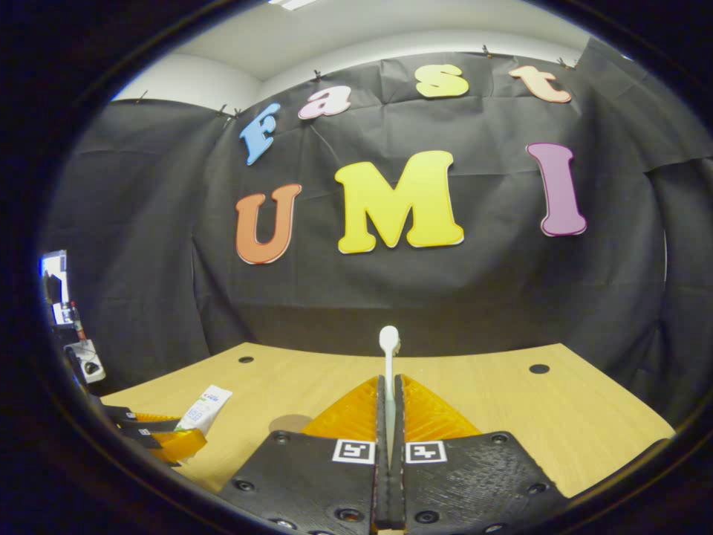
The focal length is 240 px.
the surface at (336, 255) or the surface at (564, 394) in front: The surface at (564, 394)
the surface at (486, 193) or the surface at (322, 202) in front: The surface at (486, 193)
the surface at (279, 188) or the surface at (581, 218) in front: The surface at (581, 218)
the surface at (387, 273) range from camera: 64.6 cm
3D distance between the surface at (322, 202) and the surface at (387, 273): 32.9 cm
